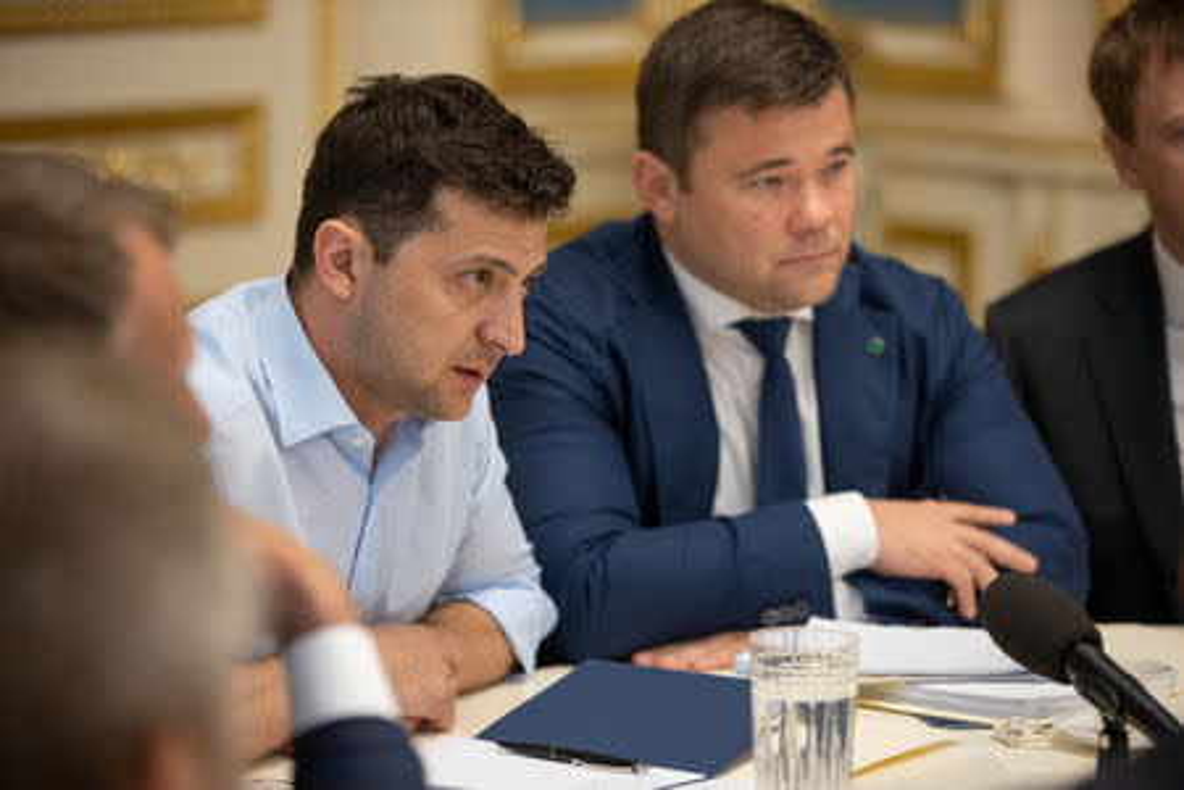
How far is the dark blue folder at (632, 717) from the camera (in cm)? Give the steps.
Edges: (493, 722), (748, 757)
Real size ≈ 18.5 cm
Size in pixels = √((748 − 493)² + (757 − 722)²) = 257 px
Focal length ≈ 4370 px
Depth = focal length × real size ÷ size in pixels = 4370 × 18.5 ÷ 257 = 314.6 cm
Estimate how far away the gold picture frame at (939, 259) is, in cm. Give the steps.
Edges: (884, 226), (976, 293)
Real size ≈ 17.9 cm
Size in pixels = √((976 − 884)² + (293 − 226)²) = 114 px
Depth = focal length × real size ÷ size in pixels = 4370 × 17.9 ÷ 114 = 686.2 cm
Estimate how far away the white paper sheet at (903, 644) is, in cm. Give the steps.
Edges: (809, 622), (1024, 672)
Real size ≈ 16.5 cm
Size in pixels = √((1024 − 809)² + (672 − 622)²) = 221 px
Depth = focal length × real size ÷ size in pixels = 4370 × 16.5 ÷ 221 = 326.3 cm
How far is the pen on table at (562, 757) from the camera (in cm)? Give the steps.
Edges: (498, 745), (645, 767)
Real size ≈ 10.4 cm
Size in pixels = √((645 − 498)² + (767 − 745)²) = 149 px
Depth = focal length × real size ÷ size in pixels = 4370 × 10.4 ÷ 149 = 305.0 cm
